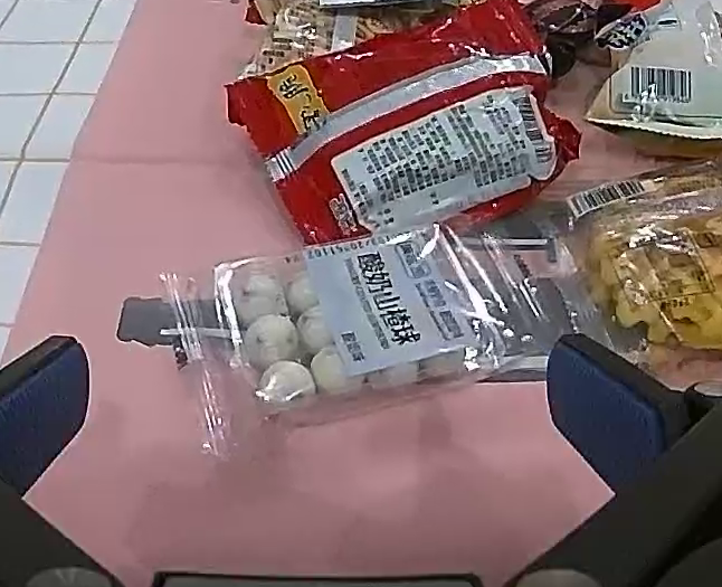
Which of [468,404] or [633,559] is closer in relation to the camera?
[633,559]

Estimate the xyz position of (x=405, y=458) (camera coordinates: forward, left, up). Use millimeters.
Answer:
(239, -13, -48)

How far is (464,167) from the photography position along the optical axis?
28.6cm

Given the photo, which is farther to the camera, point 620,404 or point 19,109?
point 19,109

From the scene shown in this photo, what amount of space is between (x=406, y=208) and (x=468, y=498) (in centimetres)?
10.5

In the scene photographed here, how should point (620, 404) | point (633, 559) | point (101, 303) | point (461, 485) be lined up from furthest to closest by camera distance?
point (101, 303)
point (461, 485)
point (620, 404)
point (633, 559)

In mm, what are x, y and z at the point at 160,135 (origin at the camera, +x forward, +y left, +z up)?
(332, 82, 63)

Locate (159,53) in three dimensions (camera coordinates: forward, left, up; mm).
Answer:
(373, 95, 111)

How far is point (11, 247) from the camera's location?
0.287 meters

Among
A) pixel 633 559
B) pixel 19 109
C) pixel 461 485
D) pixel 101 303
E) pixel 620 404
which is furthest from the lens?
pixel 19 109

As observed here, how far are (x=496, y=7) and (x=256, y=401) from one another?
184 millimetres

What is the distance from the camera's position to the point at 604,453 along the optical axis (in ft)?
0.423

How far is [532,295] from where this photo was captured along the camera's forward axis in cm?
27.0

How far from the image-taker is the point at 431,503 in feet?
0.753

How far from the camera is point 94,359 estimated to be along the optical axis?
256mm

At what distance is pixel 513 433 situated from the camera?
246 mm

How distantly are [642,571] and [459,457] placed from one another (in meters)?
0.172

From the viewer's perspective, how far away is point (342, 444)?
24.1 centimetres

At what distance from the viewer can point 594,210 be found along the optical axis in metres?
0.290

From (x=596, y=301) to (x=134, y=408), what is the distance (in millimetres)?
151

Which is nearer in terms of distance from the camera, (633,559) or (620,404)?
(633,559)

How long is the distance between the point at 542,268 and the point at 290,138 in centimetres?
10.2

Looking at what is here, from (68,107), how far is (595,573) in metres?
0.327
